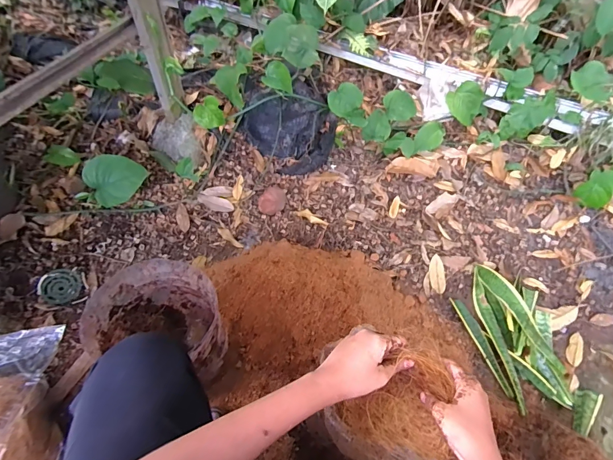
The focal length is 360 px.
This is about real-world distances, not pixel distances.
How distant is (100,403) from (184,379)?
0.089 metres

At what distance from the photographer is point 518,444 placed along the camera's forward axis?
75.7 cm

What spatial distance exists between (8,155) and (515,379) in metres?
1.525

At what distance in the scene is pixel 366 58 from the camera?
56.23 inches

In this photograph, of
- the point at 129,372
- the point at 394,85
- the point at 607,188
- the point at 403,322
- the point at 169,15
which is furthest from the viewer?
the point at 169,15

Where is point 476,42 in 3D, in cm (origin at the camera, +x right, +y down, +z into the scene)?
(71.9, -79.5, 151.3)

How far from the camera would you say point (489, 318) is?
953 millimetres

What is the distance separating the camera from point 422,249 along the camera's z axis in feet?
3.562

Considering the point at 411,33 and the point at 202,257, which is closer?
the point at 202,257

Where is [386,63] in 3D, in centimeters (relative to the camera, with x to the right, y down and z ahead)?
(31.9, -66.7, 143.0)

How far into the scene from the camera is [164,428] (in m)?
0.407

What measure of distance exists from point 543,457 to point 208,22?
6.380ft

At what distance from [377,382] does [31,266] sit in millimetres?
909

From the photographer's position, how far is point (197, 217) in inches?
43.29

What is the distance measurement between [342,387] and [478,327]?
0.654 metres

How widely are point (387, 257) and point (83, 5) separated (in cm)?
180.6

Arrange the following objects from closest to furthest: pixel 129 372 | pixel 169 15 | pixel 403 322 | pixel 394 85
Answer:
pixel 129 372, pixel 403 322, pixel 394 85, pixel 169 15

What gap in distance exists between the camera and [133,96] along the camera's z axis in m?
1.284

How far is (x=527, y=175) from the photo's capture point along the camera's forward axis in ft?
3.871

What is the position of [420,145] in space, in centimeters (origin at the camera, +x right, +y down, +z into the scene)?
(39.9, -29.4, 124.4)

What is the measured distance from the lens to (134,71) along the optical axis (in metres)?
1.036

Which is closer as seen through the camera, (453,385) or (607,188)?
(453,385)

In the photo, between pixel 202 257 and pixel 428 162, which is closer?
pixel 202 257
